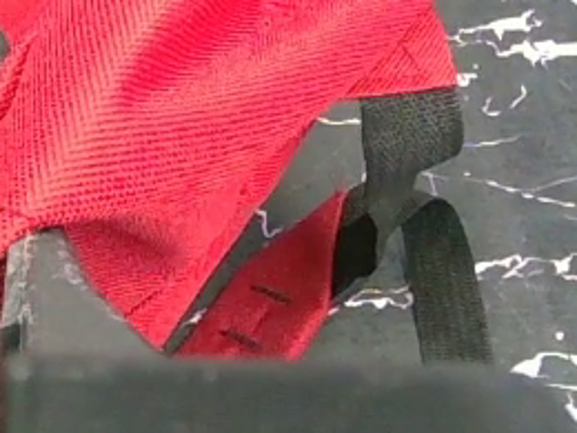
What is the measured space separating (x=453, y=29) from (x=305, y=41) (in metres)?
0.29

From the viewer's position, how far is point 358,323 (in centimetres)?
38.5

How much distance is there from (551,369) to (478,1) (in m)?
0.17

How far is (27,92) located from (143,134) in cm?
2.0

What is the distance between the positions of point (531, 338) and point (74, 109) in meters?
0.28

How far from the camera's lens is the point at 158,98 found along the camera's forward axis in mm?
150

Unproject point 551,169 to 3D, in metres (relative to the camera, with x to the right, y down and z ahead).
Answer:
(0.102, -0.020, 0.424)

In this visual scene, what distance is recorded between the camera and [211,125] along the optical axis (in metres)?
0.15

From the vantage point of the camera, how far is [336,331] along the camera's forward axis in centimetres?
38.3

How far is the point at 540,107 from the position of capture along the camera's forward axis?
1.434ft

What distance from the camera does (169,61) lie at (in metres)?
0.15

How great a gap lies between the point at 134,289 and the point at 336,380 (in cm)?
12.3

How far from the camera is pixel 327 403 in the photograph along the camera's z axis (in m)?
0.04

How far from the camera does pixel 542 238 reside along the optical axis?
410mm

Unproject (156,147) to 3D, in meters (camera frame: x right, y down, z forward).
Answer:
(-0.020, -0.010, 0.147)

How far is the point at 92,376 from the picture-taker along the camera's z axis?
0.04 meters

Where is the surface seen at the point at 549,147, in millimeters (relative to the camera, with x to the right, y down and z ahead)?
(103, -30, 429)
